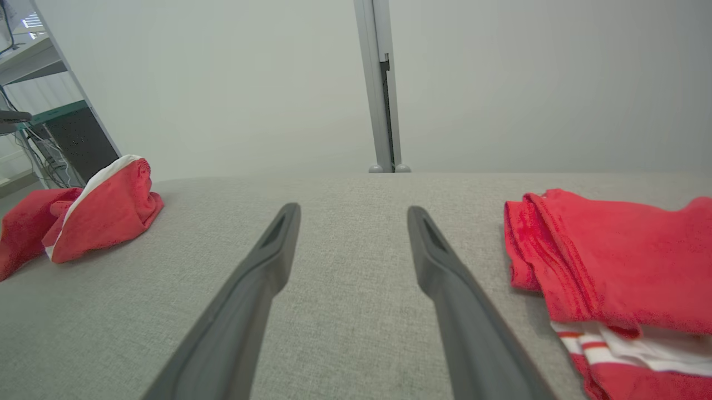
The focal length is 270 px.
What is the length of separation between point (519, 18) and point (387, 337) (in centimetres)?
57.3

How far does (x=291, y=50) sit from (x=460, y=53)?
1.219 feet

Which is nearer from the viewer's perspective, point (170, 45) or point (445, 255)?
point (445, 255)

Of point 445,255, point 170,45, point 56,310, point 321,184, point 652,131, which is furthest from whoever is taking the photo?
point 170,45

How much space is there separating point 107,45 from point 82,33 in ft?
0.340

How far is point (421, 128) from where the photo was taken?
2.080ft

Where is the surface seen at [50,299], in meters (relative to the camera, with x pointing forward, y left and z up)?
(0.274, 0.326, -0.111)

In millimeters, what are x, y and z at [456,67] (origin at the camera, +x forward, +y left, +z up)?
(543, -208, 262)

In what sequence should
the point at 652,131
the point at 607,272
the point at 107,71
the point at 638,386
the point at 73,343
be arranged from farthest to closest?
the point at 107,71 > the point at 652,131 > the point at 73,343 > the point at 607,272 > the point at 638,386

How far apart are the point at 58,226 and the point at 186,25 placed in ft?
1.930

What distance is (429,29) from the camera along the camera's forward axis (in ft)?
1.713

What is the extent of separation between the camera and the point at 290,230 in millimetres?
92

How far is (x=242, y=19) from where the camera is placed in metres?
0.620

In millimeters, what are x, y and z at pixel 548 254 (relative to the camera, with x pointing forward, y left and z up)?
(185, -135, -40)

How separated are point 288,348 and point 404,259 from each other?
11.5 centimetres

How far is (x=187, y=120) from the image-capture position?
2.742 ft

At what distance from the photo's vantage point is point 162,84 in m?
0.792

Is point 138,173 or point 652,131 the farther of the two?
point 652,131

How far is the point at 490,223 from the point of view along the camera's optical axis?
0.863 ft

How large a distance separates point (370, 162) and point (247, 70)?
39.3 cm

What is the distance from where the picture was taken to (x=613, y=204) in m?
0.215

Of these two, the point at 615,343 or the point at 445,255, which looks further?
the point at 615,343

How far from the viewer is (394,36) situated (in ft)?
1.803
